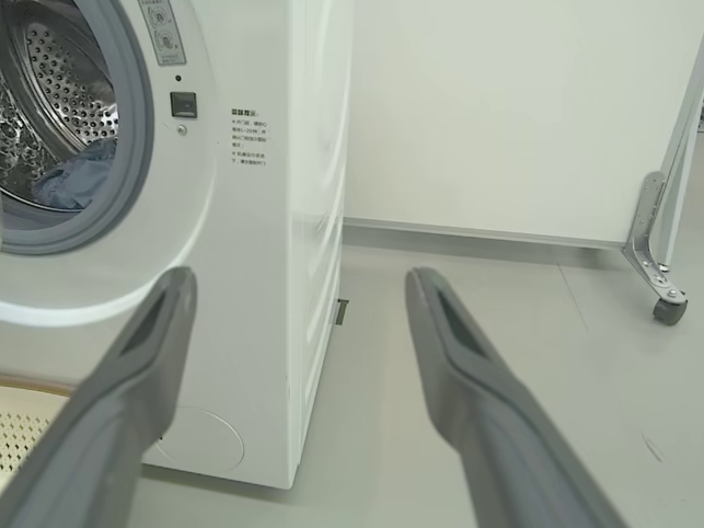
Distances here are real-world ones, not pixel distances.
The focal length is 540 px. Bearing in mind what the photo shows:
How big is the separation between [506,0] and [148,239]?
0.75 meters

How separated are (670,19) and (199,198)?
820 millimetres

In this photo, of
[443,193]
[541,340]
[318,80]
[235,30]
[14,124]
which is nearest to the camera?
[235,30]

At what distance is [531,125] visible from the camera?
1.00 metres

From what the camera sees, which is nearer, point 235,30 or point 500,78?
point 235,30

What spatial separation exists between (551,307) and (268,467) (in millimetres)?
624

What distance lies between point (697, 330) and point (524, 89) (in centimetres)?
49.2

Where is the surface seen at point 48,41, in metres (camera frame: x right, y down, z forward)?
(-0.418, -0.309, 0.689)

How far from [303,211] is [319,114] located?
9.2 centimetres

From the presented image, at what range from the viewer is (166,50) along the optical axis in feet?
1.26

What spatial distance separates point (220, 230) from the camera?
0.44 meters

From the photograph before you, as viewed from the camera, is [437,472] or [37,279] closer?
[37,279]

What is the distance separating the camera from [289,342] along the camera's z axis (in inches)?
19.34

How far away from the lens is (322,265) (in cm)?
64.6

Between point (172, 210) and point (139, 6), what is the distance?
164 millimetres

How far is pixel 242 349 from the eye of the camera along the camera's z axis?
500 millimetres

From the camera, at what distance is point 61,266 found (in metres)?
0.50

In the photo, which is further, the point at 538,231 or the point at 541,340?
the point at 538,231

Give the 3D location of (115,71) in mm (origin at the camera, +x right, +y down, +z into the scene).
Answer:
(-179, -146, 388)

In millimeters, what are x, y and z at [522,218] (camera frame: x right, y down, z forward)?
(322, -89, 1093)

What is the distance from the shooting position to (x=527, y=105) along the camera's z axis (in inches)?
38.72

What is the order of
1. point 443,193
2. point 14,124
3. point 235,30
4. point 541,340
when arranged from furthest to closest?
point 443,193
point 541,340
point 14,124
point 235,30

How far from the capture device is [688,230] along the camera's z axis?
1.33 meters
